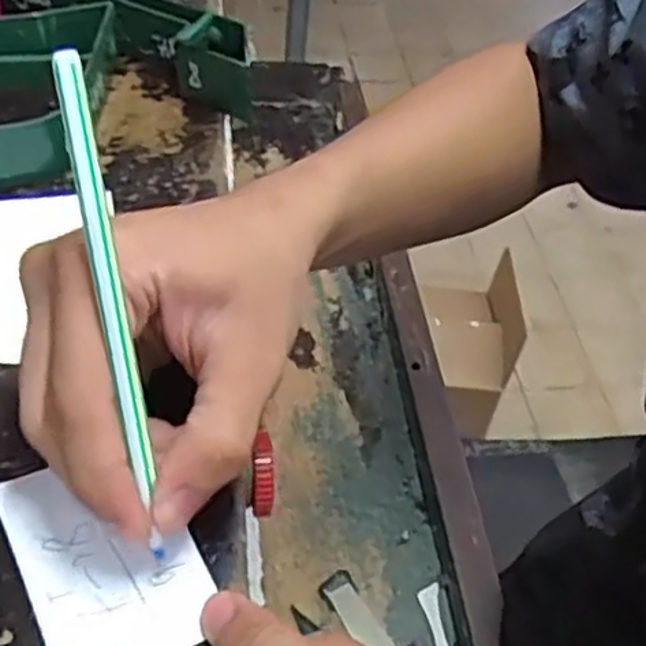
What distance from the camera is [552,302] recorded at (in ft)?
7.381

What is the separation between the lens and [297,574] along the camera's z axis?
0.600 m

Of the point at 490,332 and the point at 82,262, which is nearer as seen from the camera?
the point at 82,262

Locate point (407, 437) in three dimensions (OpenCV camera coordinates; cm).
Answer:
(6.7, 9.1, 68.4)

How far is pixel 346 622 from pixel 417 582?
0.197 feet

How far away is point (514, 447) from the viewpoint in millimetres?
1889

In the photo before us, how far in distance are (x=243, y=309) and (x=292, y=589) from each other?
1.237 feet

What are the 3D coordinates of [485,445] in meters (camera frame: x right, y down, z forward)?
(0.358, 0.270, 1.884)

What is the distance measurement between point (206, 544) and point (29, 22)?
0.973 feet

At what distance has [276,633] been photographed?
22.8cm

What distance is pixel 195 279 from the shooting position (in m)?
0.259

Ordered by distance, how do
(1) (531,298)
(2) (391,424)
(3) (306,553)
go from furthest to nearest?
(1) (531,298)
(2) (391,424)
(3) (306,553)

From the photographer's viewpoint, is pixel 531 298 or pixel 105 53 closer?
pixel 105 53

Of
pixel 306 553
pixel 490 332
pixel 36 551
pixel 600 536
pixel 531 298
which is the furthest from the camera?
pixel 531 298

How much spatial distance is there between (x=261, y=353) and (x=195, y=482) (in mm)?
45

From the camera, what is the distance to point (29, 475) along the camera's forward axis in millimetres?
280

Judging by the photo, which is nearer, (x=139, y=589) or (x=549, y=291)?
(x=139, y=589)

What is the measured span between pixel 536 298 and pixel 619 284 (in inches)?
11.10

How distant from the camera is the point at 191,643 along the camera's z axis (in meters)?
0.245

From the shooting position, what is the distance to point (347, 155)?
347mm

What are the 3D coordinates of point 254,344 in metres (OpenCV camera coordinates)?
(-0.021, 0.007, 0.267)

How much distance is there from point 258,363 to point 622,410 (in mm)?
1967

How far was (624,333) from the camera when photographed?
2276mm
